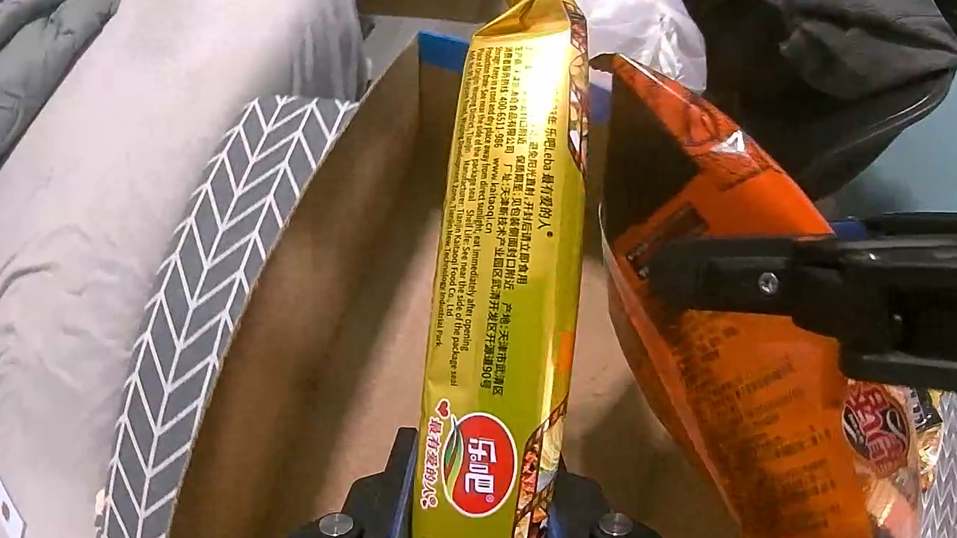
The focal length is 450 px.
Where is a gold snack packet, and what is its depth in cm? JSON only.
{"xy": [504, 309], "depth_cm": 8.6}
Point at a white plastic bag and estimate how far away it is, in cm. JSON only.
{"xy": [637, 21], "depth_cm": 46.4}
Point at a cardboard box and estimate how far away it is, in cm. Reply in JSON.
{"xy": [319, 385], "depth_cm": 24.8}
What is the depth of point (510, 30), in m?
0.09
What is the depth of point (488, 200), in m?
0.09
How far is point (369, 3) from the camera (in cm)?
119.7
